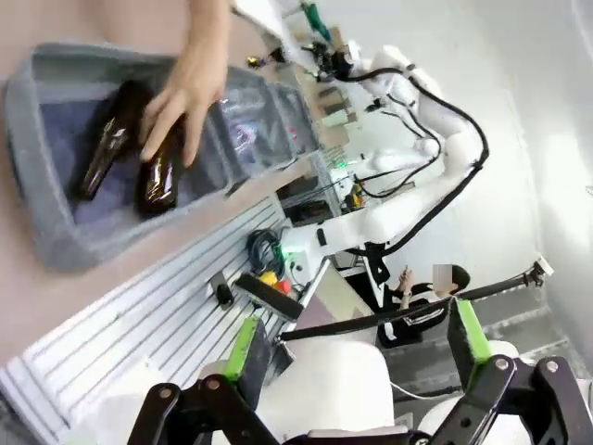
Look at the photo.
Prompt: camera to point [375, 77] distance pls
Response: 1.10 m

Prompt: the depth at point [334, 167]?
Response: 2.31 m

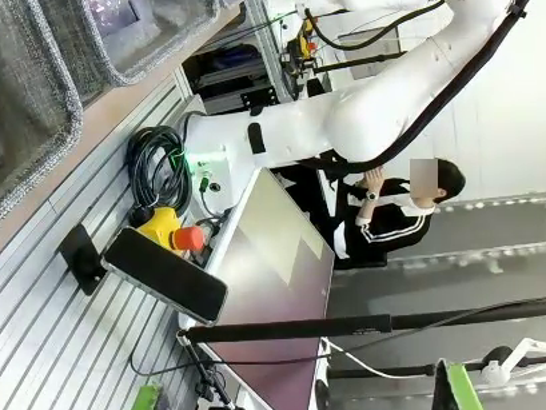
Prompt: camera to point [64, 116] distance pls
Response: 0.28 m

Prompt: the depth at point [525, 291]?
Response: 2.94 m

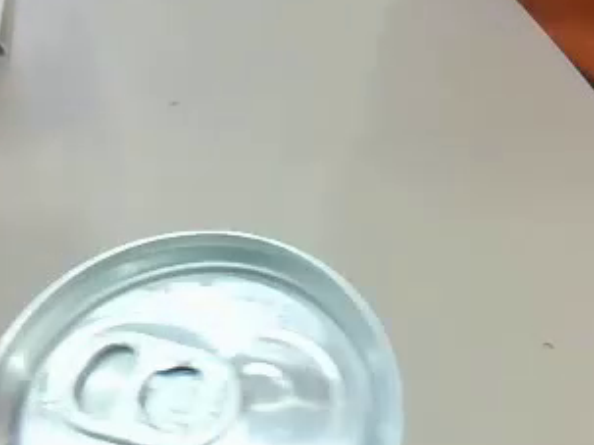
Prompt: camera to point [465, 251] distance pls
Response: 0.27 m

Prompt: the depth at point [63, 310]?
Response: 0.10 m

